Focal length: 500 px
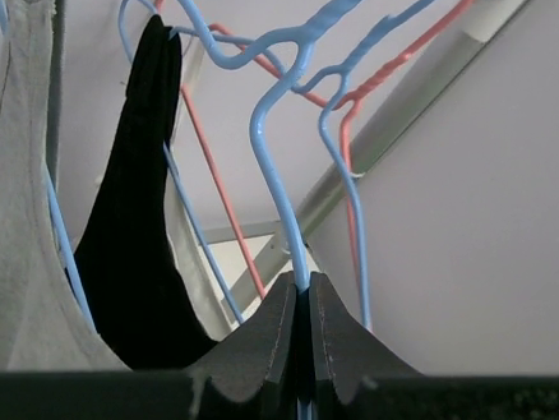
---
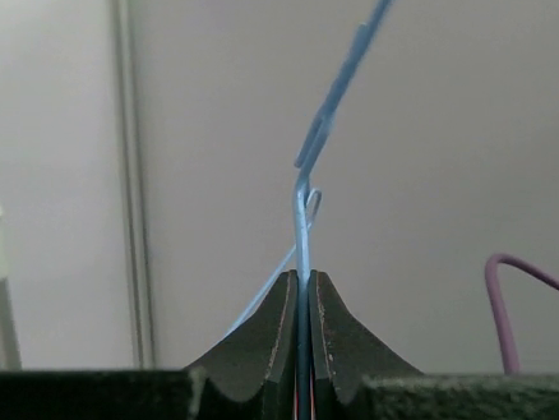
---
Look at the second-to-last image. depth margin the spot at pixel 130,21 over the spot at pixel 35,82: 0.19 m
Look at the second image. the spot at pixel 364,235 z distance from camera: 0.69 m
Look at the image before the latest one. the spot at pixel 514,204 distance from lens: 0.64 m
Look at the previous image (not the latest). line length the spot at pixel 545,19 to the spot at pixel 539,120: 0.12 m
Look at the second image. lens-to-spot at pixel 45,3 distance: 0.70 m
